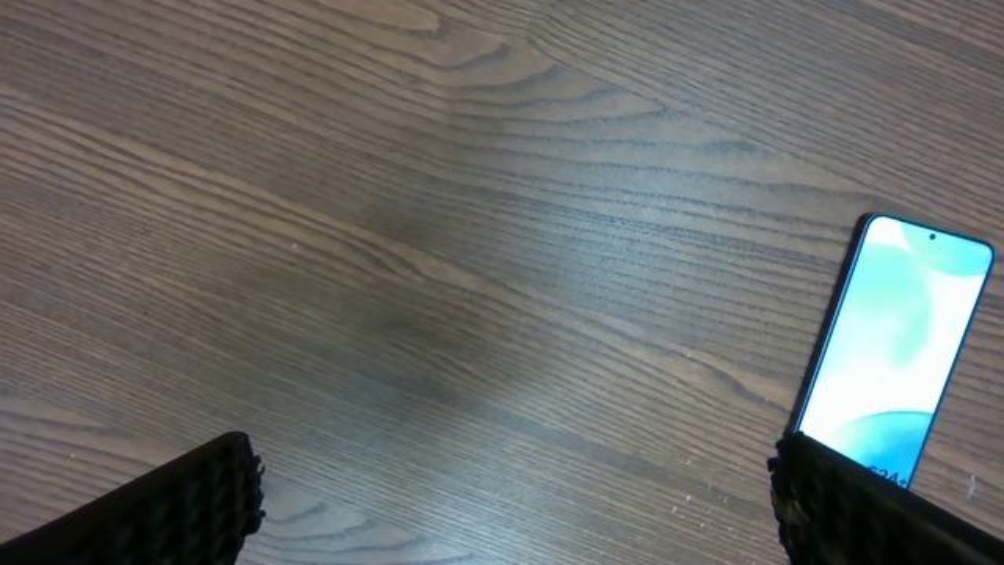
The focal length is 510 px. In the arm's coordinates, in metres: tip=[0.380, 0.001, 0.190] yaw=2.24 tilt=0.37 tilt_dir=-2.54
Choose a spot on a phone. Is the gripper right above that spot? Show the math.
Phone: pixel (915, 273)
Spot straight below the gripper: (492, 313)
Error right in the image ≈ 0.236 m
Error up in the image ≈ 0.025 m
Image right, in the arm's axes = (cos(yaw), sin(yaw)) = (cos(2.24), sin(2.24)) = (-0.620, 0.784)
Image up, in the arm's axes = (-sin(yaw), cos(yaw)) = (-0.784, -0.620)
Move = error right · image right + error up · image up = 0.236 · (-0.620, 0.784) + 0.025 · (-0.784, -0.620) = (-0.166, 0.170) m
New position = tip + move = (0.380, 0.001) + (-0.166, 0.170) = (0.214, 0.171) m
Length of the move = √((-0.166)² + 0.170²) = 0.238 m
Lined up (within 0.02 m)? 0.238 ≥ 0.02, so no
